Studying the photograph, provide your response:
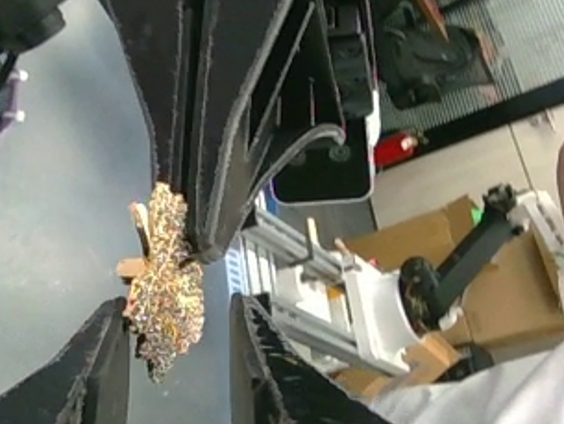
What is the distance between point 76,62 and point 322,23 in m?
0.522

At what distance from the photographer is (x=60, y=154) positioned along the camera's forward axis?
60.7cm

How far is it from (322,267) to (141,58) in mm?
858

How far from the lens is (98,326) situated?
0.376 feet

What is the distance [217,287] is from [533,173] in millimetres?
3516

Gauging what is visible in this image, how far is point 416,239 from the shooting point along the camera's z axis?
342.4 cm

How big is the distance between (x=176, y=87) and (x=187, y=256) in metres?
0.040

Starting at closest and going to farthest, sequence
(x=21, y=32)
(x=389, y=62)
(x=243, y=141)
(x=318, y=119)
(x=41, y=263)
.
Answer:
(x=243, y=141)
(x=318, y=119)
(x=21, y=32)
(x=41, y=263)
(x=389, y=62)

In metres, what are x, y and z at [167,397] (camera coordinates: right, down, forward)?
(-0.102, 0.163, 0.633)

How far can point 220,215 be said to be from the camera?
156 mm

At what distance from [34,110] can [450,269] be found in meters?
0.705

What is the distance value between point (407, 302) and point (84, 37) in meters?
0.610

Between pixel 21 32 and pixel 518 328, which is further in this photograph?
pixel 518 328

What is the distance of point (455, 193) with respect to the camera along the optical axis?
415.7cm

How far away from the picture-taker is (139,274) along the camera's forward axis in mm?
134

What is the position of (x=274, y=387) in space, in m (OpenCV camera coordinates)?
(-0.001, 0.022, 0.093)

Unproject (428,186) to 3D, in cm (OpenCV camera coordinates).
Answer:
(80.8, -14.6, 423.5)

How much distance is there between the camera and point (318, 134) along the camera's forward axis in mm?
228

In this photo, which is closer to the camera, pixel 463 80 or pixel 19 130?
pixel 19 130

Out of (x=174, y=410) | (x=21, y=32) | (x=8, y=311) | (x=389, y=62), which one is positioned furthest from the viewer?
(x=389, y=62)

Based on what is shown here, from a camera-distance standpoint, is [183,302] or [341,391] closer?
[341,391]

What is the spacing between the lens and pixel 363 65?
0.235 meters

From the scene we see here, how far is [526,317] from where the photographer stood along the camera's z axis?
10.505 ft
